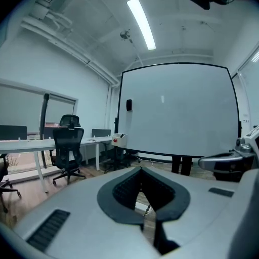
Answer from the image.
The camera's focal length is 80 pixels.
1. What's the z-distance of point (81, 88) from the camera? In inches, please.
About 74.1 inches.
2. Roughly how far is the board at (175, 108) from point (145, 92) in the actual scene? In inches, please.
About 12.5 inches.
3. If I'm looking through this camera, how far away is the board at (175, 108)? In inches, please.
About 21.3 inches.
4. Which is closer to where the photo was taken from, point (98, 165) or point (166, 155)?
Point (166, 155).
